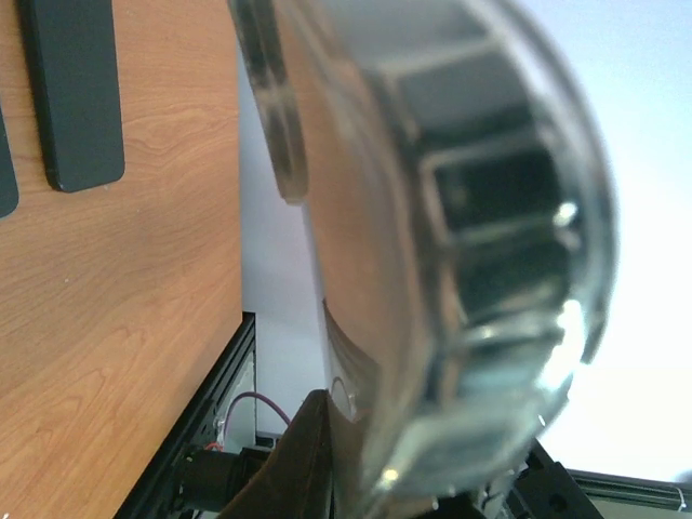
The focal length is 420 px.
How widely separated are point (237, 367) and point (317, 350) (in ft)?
0.512

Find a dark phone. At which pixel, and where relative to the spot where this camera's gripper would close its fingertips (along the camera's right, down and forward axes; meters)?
(74, 91), offset (-0.170, -0.141, 0.167)

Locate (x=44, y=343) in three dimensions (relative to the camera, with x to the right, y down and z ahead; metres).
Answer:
(-0.191, 0.053, 0.268)

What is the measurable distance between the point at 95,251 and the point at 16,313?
76mm

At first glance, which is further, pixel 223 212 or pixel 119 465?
pixel 223 212

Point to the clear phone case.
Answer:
(477, 216)

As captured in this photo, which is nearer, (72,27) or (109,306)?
(72,27)

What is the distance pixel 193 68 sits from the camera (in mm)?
436

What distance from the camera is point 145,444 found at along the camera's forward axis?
41.3 centimetres

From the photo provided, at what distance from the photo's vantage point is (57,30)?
0.800 ft

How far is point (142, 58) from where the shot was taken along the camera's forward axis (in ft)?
1.128

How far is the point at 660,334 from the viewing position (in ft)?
2.294

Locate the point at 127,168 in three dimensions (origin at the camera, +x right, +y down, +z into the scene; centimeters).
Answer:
(-17.3, -7.4, 33.8)

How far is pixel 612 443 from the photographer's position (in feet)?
2.585

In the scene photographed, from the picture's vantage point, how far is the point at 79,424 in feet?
1.014

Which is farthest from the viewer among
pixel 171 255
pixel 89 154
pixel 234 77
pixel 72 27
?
pixel 234 77

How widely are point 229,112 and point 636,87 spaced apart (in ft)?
1.813

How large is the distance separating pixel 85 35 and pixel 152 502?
411 mm

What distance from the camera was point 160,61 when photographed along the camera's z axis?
1.222 feet
